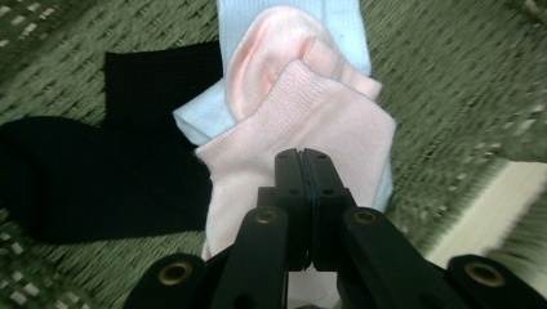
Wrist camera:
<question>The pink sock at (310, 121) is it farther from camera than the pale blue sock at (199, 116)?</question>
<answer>nope</answer>
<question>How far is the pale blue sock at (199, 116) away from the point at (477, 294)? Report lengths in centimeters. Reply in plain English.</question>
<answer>Looks like 14.7 centimetres.</answer>
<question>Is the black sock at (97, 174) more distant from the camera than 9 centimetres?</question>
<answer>yep</answer>
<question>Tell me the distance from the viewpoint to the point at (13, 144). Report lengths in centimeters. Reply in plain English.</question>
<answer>16.2 centimetres or so.</answer>
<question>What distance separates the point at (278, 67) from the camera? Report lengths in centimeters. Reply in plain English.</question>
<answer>Around 15.2 centimetres.</answer>
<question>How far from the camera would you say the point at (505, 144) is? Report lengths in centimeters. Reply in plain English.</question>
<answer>Somewhere near 14.9 centimetres.</answer>
